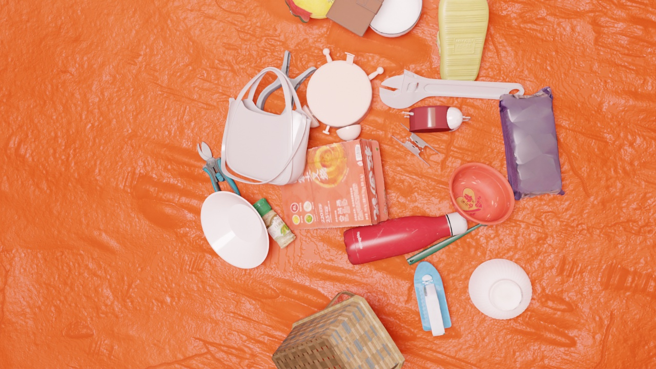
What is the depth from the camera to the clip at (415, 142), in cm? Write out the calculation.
Edges: (400, 123), (439, 153)
Real size across the view ~ 9.7 cm
Size in the image = sqrt((439 - 400)**2 + (153 - 123)**2) = 49 px
Focal length ~ 470 px
Distance = focal length * real size / size in the image = 470 * 9.7 / 49 = 93.0 cm
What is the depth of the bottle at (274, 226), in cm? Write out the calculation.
Edges: (255, 202), (289, 244)
Real size across the view ~ 11.2 cm
Size in the image = sqrt((289 - 255)**2 + (244 - 202)**2) = 54 px
Distance = focal length * real size / size in the image = 470 * 11.2 / 54 = 97.5 cm
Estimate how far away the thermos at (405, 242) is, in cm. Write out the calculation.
Edges: (345, 248), (466, 221)
Real size across the view ~ 24.3 cm
Size in the image = sqrt((466 - 345)**2 + (248 - 221)**2) = 124 px
Distance = focal length * real size / size in the image = 470 * 24.3 / 124 = 92.1 cm
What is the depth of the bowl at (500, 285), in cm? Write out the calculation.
Edges: (468, 288), (531, 288)
Real size across the view ~ 12.2 cm
Size in the image = 531 - 468 = 63 px
Distance = focal length * real size / size in the image = 470 * 12.2 / 63 = 91.0 cm
